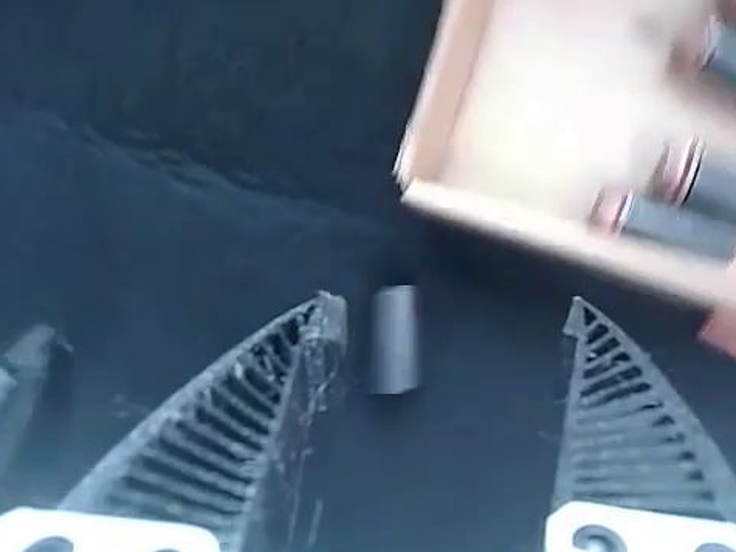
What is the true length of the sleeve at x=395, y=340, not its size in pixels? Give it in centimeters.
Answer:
3.8cm
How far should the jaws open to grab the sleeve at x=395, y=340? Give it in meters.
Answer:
0.017m
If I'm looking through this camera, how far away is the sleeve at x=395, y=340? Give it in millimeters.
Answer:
248mm
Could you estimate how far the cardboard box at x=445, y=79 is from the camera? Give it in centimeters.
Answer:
24.1cm
